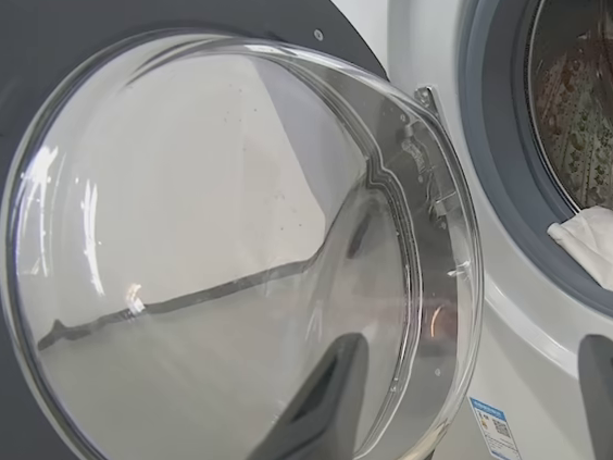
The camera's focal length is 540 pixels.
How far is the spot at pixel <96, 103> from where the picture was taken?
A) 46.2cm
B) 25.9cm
B)
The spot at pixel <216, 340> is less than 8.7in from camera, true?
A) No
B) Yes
A)
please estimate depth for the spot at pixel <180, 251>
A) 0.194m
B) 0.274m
B)
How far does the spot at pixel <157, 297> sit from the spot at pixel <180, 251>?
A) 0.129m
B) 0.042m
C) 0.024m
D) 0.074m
C)
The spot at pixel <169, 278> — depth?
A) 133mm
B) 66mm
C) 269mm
C)
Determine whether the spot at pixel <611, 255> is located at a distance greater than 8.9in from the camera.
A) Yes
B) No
A)
